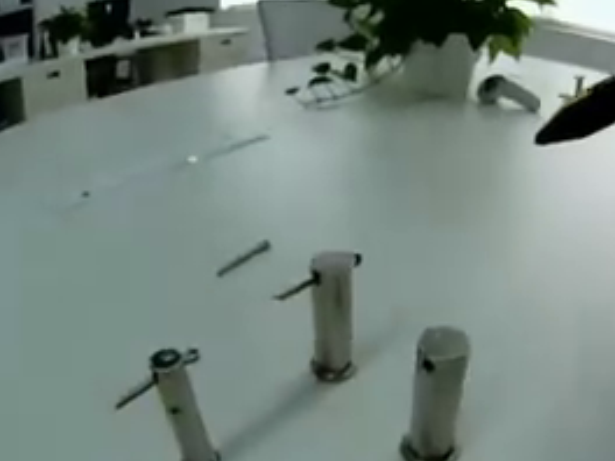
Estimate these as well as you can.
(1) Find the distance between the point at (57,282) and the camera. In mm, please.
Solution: 348 mm
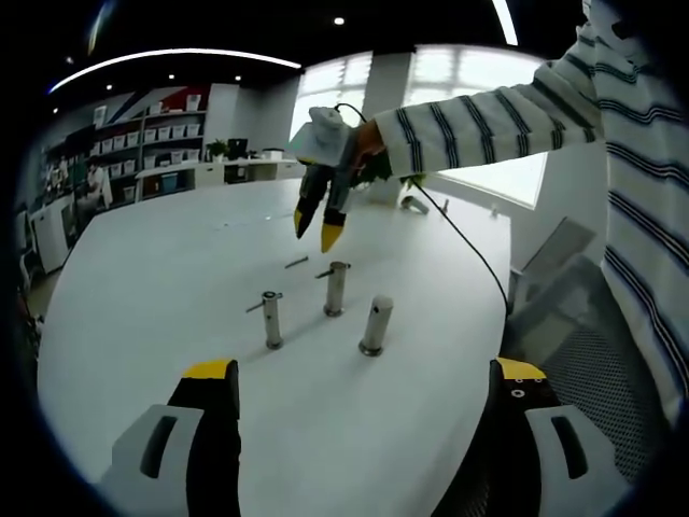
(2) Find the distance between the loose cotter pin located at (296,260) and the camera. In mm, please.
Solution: 385 mm
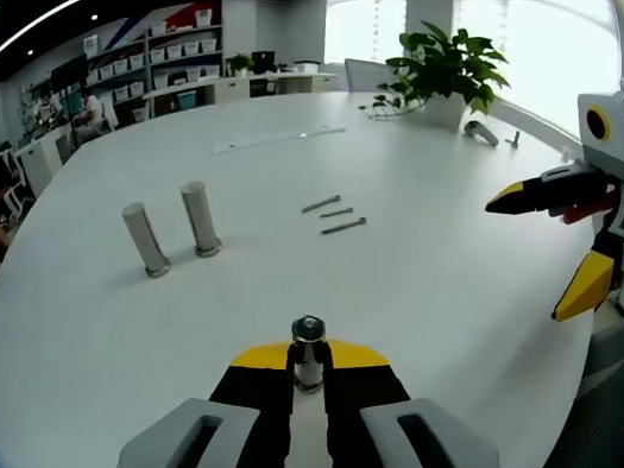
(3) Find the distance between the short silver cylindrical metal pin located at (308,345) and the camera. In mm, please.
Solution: 98 mm
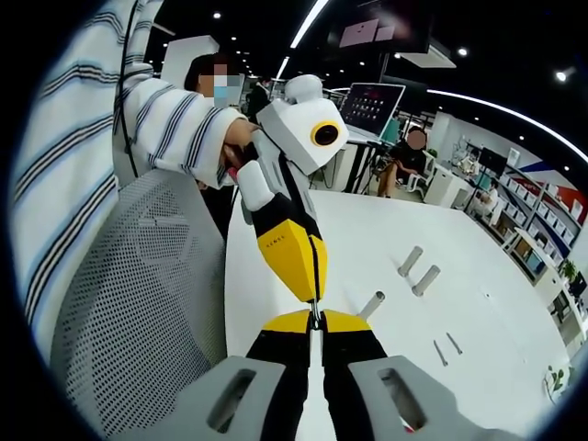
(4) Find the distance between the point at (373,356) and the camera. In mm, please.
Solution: 61 mm
